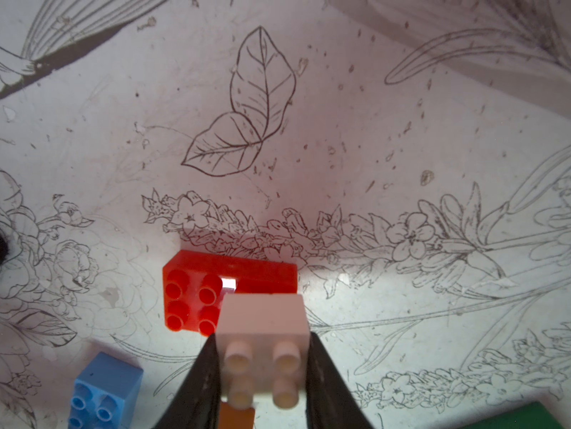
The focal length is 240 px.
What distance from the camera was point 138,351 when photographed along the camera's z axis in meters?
0.145

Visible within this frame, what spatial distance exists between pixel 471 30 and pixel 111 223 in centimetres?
18.2

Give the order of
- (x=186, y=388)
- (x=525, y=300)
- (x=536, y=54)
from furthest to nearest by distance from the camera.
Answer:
(x=525, y=300) > (x=536, y=54) > (x=186, y=388)

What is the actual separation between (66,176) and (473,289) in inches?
8.39

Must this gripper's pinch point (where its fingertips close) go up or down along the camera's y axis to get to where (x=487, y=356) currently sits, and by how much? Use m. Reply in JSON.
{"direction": "down", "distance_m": 0.019}

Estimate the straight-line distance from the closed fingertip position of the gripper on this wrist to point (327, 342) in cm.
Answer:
5.5

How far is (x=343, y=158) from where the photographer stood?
0.112 meters

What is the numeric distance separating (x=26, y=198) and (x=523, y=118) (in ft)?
0.795

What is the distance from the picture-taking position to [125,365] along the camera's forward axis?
0.146 m

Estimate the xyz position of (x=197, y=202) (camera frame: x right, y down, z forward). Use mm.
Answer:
(-45, -6, 119)

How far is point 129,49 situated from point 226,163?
0.210ft

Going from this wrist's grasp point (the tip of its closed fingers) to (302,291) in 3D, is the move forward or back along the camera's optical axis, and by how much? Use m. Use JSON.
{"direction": "forward", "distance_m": 0.034}

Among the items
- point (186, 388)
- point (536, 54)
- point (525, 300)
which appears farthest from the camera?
point (525, 300)

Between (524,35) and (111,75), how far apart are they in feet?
0.560

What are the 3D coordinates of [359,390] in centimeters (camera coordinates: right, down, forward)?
(4.1, 9.4, 14.5)

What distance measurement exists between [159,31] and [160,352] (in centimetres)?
16.3

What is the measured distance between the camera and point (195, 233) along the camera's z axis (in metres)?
0.123

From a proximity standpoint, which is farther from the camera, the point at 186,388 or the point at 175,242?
the point at 175,242

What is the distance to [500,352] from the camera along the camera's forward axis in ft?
0.442

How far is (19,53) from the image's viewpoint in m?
0.102

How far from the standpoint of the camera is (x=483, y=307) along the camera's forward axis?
12.9 cm

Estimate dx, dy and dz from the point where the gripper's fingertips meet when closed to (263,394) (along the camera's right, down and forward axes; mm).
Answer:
(1, 10, -10)

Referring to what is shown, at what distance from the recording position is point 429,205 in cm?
11.6

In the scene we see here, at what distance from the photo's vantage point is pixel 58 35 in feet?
0.328

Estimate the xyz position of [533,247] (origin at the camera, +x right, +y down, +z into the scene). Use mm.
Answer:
(110, 14, 120)

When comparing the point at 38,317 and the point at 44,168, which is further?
the point at 38,317

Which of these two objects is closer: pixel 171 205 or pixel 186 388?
pixel 186 388
